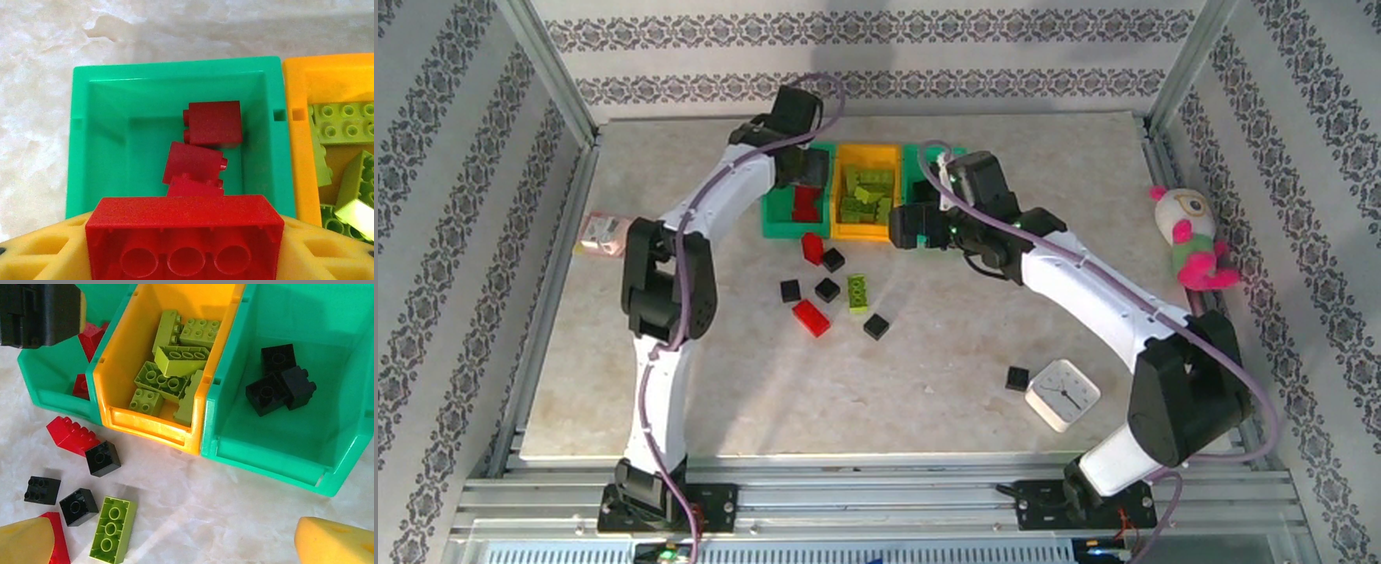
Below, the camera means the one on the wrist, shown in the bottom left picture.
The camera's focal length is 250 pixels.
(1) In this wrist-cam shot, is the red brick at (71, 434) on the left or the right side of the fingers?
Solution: Left.
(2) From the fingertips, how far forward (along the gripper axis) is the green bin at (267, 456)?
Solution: 0.118 m.
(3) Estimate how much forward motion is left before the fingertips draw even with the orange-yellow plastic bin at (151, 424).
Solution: 0.169 m.
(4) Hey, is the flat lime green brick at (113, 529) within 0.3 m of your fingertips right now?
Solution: Yes.
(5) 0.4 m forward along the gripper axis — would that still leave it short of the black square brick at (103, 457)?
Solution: No.
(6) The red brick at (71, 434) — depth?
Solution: 0.263 m.
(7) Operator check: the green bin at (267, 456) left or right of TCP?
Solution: Right.
